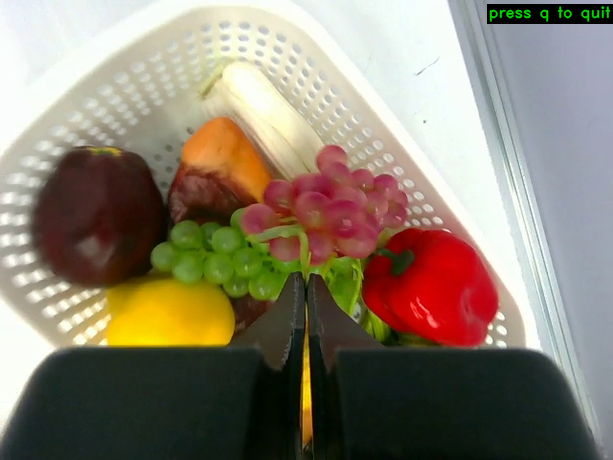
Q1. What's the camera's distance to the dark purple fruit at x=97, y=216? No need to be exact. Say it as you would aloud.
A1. Twenty-one centimetres

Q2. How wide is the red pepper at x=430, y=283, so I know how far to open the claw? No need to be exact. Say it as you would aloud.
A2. Nine centimetres

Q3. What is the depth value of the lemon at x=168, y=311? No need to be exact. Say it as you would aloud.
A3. Twenty-one centimetres

